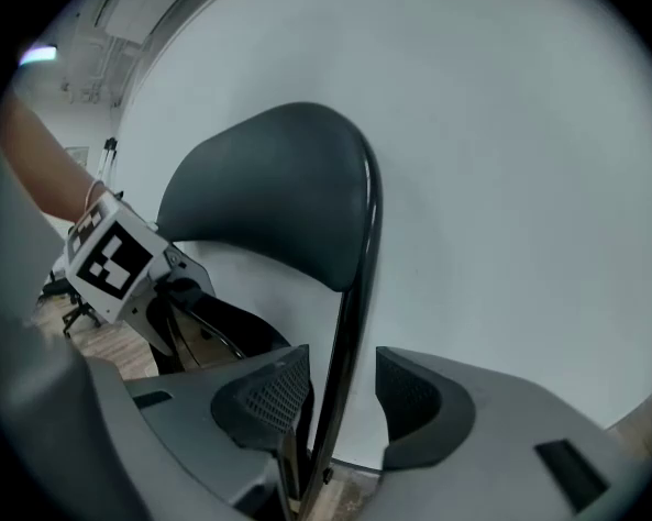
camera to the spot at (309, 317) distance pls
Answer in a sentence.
It's roughly 0.231 m from the lens.
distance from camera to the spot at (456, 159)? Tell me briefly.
Maybe 0.136 m.
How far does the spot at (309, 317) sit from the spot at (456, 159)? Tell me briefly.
Estimated: 0.273 m.
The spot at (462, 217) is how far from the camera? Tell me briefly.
Depth: 0.145 m.
